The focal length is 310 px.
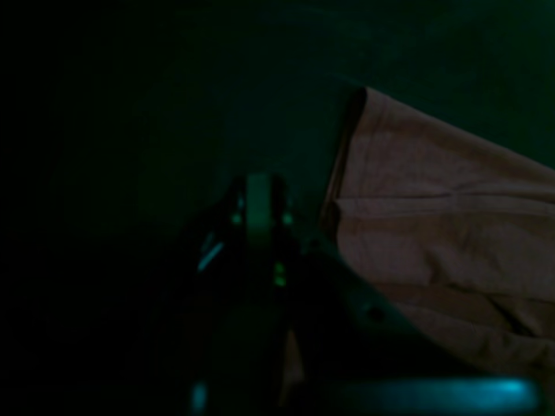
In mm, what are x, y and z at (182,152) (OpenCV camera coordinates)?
(-58, -34, 188)

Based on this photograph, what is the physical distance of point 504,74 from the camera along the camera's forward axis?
279mm

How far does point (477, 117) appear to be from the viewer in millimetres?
267

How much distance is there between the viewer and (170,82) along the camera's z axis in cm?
18.9

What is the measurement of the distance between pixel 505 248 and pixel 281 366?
0.201m

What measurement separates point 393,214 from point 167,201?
0.155 meters

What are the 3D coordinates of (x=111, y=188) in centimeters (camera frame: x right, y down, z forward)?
(-9.6, -1.1, 17.5)

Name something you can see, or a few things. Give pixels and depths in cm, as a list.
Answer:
- hem [419, 205]: 23.8 cm

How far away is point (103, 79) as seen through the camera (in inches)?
6.97

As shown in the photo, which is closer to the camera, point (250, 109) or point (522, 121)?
point (250, 109)

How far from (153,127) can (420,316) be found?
0.729 feet

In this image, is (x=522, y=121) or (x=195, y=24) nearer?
(x=195, y=24)

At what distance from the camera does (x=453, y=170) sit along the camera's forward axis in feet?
0.827

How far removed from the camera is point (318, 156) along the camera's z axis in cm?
21.6

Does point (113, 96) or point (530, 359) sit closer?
point (113, 96)

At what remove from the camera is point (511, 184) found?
0.889 ft

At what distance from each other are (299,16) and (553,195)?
26.2 centimetres

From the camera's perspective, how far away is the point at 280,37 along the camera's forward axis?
213 millimetres
